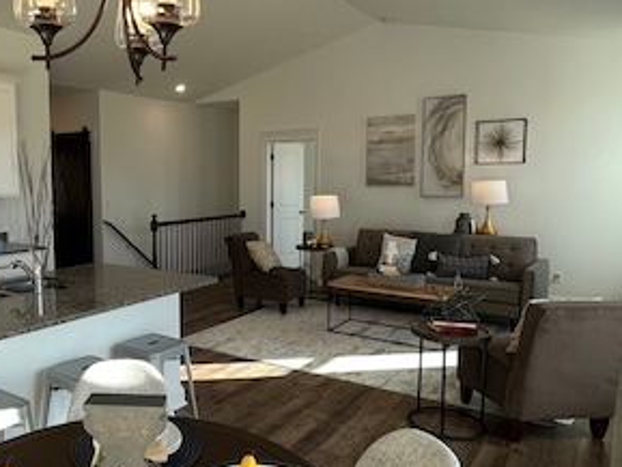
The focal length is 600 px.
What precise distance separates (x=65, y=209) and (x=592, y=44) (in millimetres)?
6047

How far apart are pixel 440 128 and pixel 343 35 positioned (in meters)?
1.63

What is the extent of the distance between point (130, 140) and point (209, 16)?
7.80 feet

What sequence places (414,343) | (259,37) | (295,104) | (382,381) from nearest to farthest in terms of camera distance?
1. (382,381)
2. (414,343)
3. (259,37)
4. (295,104)

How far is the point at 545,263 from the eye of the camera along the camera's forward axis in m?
6.34

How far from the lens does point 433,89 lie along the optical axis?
7.21 metres

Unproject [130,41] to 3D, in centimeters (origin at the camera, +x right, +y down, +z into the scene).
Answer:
(-65, -68, 203)

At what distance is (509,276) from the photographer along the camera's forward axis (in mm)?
6359

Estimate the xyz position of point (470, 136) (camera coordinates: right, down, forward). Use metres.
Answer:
(1.63, -1.06, 7.10)

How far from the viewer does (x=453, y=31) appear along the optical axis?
7.05 m

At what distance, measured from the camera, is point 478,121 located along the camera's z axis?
7.05 m

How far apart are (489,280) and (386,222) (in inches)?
64.4

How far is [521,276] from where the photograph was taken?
242 inches

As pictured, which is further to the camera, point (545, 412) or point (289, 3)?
point (289, 3)

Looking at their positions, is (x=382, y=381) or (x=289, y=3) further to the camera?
(x=289, y=3)

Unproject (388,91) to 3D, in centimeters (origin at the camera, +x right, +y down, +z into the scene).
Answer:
(82, -168, 745)

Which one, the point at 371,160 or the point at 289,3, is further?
the point at 371,160

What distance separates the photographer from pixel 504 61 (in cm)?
689

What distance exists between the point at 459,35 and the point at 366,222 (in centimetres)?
231

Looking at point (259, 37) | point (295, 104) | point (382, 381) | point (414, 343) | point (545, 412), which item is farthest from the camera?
point (295, 104)

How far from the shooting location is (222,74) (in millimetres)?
7606

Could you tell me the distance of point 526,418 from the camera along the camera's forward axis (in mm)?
3620

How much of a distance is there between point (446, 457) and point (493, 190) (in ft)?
17.2
